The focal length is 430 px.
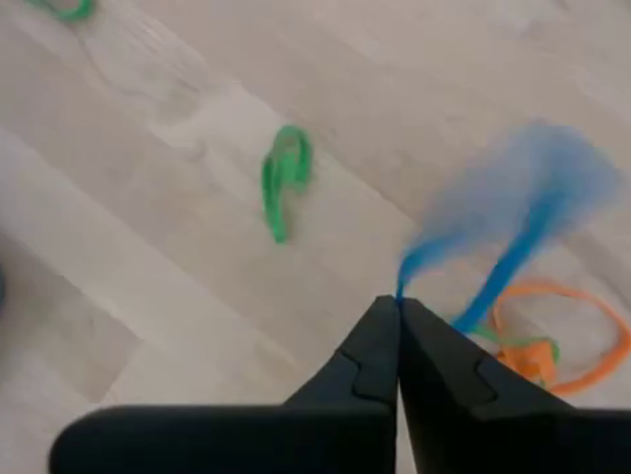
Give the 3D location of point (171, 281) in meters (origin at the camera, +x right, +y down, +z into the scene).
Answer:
(-0.075, 0.023, 0.237)

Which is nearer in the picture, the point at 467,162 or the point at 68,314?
the point at 467,162

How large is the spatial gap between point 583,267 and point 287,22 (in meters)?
0.19

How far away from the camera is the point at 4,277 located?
256 millimetres

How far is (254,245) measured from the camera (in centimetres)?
22.6

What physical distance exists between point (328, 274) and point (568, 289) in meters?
0.12

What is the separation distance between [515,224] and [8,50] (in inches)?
10.82

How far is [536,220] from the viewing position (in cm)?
19.7

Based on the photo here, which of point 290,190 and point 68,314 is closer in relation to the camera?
point 290,190

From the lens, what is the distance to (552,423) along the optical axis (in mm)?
37

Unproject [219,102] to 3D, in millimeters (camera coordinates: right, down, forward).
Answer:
(-47, -68, 223)

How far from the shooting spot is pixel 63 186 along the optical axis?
0.24m

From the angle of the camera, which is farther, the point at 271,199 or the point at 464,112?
the point at 271,199

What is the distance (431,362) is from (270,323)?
165 mm

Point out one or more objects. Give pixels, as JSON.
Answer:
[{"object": "orange band", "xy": [572, 337]}, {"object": "blue rubber band", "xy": [519, 212]}, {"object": "lone green band", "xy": [286, 174]}]

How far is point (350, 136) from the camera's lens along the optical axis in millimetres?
211

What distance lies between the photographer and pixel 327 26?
208mm

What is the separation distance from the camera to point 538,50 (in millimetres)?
190
